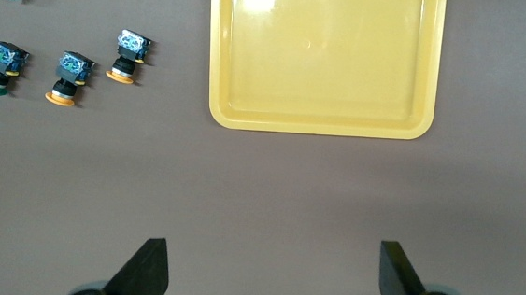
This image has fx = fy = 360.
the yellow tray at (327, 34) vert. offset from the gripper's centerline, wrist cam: 140 millimeters up.
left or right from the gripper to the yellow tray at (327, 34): Right.
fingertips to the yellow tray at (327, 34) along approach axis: 404 millimeters.
